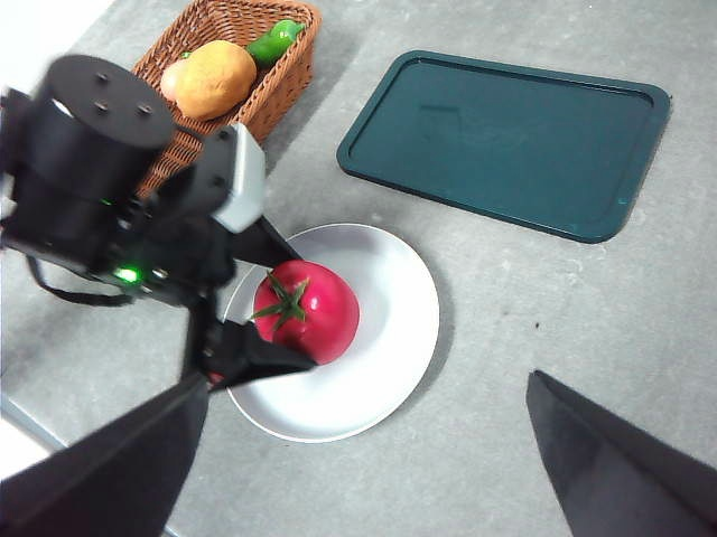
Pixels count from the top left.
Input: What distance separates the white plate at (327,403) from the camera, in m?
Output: 0.386 meters
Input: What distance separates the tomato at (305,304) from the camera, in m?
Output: 0.351 meters
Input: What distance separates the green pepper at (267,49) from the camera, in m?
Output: 0.536 meters
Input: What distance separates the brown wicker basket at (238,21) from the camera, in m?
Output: 0.595 meters
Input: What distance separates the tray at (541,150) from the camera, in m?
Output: 0.440 meters
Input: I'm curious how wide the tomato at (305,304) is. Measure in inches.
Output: 3.0 inches
